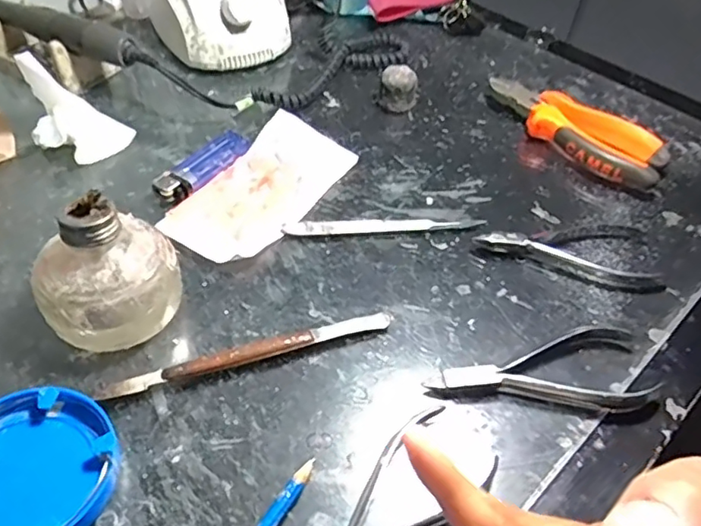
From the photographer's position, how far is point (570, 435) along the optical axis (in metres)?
0.30

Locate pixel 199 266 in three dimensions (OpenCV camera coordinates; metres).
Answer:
(-0.096, 0.002, 0.365)

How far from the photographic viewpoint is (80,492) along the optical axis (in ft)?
0.86

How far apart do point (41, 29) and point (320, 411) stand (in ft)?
1.28

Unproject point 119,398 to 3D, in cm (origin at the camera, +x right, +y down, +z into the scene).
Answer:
(-12.1, 7.1, 29.8)

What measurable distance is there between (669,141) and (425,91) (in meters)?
0.20

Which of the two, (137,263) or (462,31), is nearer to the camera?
(137,263)

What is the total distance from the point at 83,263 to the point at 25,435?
0.09 m

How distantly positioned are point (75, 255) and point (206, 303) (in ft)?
0.26

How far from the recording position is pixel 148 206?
0.40 m

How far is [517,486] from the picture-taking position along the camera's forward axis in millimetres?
281

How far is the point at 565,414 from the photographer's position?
31.1 cm

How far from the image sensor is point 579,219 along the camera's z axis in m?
0.41

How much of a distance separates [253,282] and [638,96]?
1.275ft

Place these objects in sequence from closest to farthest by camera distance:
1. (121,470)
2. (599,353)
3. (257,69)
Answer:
(121,470), (599,353), (257,69)

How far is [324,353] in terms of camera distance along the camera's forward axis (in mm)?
328

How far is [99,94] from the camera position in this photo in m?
0.49

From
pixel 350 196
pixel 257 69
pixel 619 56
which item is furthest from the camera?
pixel 619 56

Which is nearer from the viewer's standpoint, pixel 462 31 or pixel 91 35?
pixel 91 35

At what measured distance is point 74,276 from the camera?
292 millimetres

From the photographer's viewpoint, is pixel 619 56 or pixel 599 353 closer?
pixel 599 353

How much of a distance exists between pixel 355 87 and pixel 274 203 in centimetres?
16.6

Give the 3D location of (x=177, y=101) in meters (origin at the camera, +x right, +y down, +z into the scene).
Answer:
(-0.145, -0.135, 0.482)
